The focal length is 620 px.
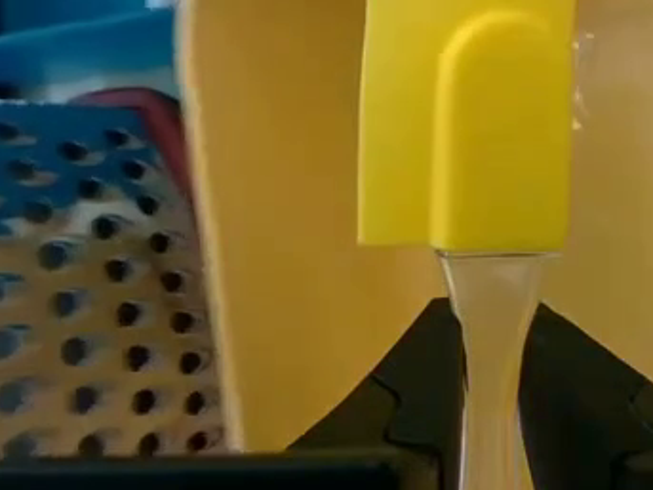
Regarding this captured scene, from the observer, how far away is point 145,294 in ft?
0.648

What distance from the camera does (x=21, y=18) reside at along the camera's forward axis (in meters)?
0.281

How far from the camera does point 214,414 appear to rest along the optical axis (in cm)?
20.5

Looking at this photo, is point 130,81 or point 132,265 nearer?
point 132,265

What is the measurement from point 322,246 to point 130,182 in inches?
2.96

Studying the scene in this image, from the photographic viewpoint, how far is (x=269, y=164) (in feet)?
0.498

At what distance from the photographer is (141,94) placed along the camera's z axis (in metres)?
0.218

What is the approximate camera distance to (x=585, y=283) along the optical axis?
0.562ft

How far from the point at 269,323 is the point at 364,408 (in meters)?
0.082

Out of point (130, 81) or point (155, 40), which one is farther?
point (130, 81)

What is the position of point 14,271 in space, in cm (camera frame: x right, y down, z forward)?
(-7.7, 0.6, 17.0)

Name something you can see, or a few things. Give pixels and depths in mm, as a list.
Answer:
- small yellow spatula (474,82): 77 mm

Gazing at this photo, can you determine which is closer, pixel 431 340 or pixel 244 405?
pixel 431 340

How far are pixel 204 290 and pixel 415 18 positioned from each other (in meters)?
0.151

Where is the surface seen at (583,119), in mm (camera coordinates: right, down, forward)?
(74, -36, 167)

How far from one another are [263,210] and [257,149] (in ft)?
0.047

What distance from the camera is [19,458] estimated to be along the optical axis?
0.514ft

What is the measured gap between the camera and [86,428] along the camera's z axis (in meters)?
0.171
